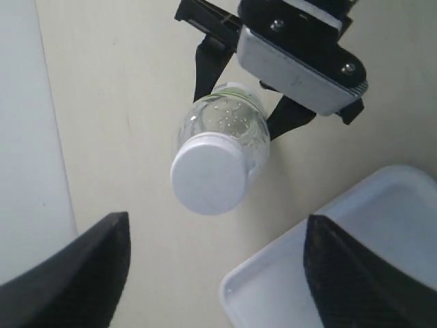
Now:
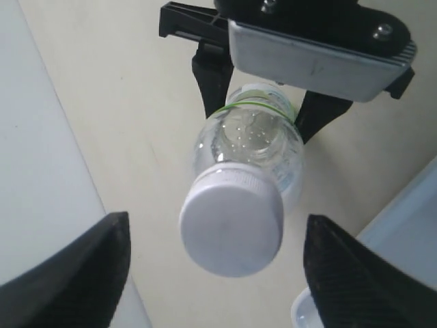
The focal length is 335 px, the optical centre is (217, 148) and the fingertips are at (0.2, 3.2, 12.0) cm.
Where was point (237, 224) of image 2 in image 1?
[217, 174]
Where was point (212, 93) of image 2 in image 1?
[205, 80]
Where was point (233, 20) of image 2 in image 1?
[248, 28]
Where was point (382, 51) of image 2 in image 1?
[344, 82]
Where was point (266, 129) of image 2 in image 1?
[247, 117]
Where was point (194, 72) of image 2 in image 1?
[197, 57]
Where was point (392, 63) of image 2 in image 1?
[349, 92]
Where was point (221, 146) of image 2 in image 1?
[210, 122]
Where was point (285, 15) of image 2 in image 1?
[285, 36]
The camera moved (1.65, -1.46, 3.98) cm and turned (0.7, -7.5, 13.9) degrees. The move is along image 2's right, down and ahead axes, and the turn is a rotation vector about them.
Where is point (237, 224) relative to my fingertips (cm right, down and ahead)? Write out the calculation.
In image 1: (217, 174)
Lens distortion: small
With the camera's turn undone = (217, 174) rotated by (-0.7, 7.5, -13.9) degrees = (268, 172)
Disparity in y = 172 - 224 = -52 px
Pixels from centre = 172 - 148 = 24 px
Depth = (focal length * move down - pixels from centre * move ahead) / disparity = (335 * (-1.46) - 24 * 3.98) / (-52) = (-489.1 - 95.52) / (-52) = -584.62 / (-52) = 11.2 cm
Right of the camera = (x - centre x) * depth / focal length = (237 - 217) * 11.2 / 335 = 0.7 cm
Down from the camera = (y - centre y) * depth / focal length = (224 - 148) * 11.2 / 335 = 2.5 cm
Offset = (right, down, depth) - fingertips = (0.7, 2.5, 11.2) - (0.2, 3.2, 12.0) = (0.5, -0.7, -0.8) cm
Would the fingertips close on that exact spot? yes
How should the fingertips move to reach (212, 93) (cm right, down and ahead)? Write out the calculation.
In image 1: (205, 80)
Lens distortion: small
With the camera's turn undone = (205, 80) rotated by (-0.7, 7.5, -13.9) degrees = (233, 84)
Disparity in x = 233 - 212 = 21 px
Pixels from centre = 233 - 217 = 16 px
Depth = (focal length * move right - pixels from centre * move ahead) / disparity = (335 * 1.65 - 16 * 3.98) / 21 = (552.75 - 63.68) / 21 = 489.07 / 21 = 23.3 cm
Right of the camera = (x - centre x) * depth / focal length = (212 - 217) * 23.3 / 335 = -0.3 cm
Down from the camera = (y - centre y) * depth / focal length = (93 - 148) * 23.3 / 335 = -3.8 cm
Offset = (right, down, depth) - fingertips = (-0.3, -3.8, 23.3) - (0.2, 3.2, 12.0) = (-0.5, -7.0, 11.3) cm
Would the fingertips close on that exact spot? no
